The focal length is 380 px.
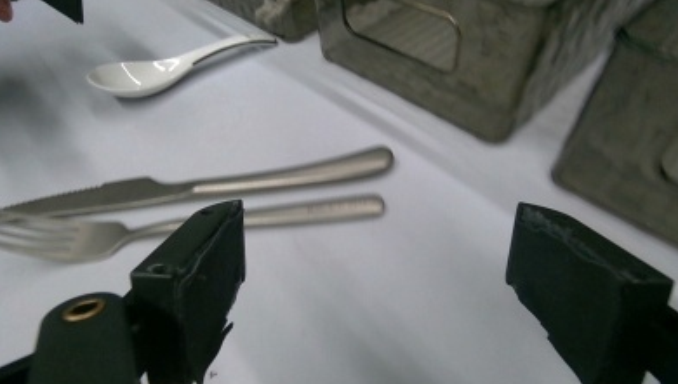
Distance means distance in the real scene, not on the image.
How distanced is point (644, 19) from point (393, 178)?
120 mm

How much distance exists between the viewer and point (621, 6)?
219mm

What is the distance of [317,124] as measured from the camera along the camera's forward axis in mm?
234

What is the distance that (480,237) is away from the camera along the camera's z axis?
0.173m

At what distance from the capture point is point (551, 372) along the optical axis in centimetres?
13.5

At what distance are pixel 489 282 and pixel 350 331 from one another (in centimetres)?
6.2

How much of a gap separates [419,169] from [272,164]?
8.2cm

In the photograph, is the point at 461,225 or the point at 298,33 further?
the point at 298,33

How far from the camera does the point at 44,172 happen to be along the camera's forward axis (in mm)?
230

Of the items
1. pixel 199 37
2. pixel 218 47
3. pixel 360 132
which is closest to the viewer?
pixel 360 132

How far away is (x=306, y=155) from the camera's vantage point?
8.55 inches

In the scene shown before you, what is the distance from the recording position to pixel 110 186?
213mm

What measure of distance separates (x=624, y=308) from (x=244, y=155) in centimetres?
19.4

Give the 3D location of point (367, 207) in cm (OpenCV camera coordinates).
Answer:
(1.4, 0.8, 18.9)

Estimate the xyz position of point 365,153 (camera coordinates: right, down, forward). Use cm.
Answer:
(1.5, -2.1, 20.8)

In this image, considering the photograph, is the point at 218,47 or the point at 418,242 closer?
the point at 418,242

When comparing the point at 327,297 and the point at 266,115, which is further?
the point at 266,115

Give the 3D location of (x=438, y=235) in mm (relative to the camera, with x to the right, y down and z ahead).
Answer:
(46, 20, 175)

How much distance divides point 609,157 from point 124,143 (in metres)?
0.265

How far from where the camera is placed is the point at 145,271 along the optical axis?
0.064 metres

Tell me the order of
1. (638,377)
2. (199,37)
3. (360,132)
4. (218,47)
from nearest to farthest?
(638,377) < (360,132) < (218,47) < (199,37)

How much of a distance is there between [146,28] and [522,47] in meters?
0.321

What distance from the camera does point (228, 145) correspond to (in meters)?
0.230
